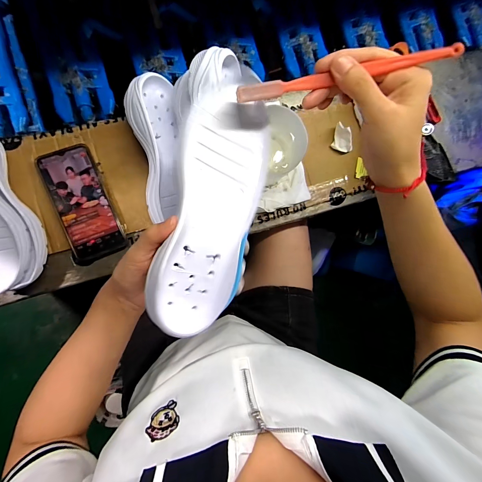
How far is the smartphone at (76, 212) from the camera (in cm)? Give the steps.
Edge pixels: (59, 150), (104, 257)
Real span across the view ~ 17.5 cm
Span in pixels = sqrt((104 - 59)**2 + (257 - 150)**2) = 116 px
Focal length ~ 260 px
Distance from the camera = focal length * real span / span in pixels = 260 * 17.5 / 116 = 39.2 cm
